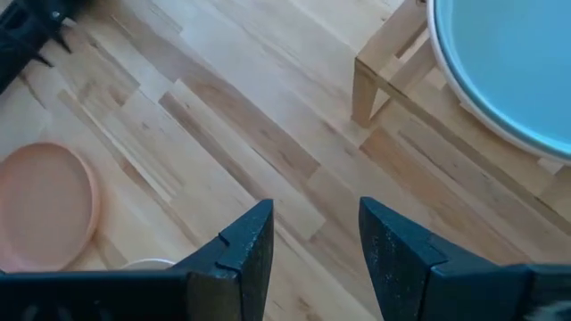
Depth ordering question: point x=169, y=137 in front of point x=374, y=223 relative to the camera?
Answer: Nope
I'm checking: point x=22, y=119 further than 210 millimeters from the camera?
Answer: Yep
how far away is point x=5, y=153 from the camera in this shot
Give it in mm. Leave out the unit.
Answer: 439
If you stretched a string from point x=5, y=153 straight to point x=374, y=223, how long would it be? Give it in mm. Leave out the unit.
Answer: 581
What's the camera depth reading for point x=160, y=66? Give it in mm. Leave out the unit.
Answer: 411
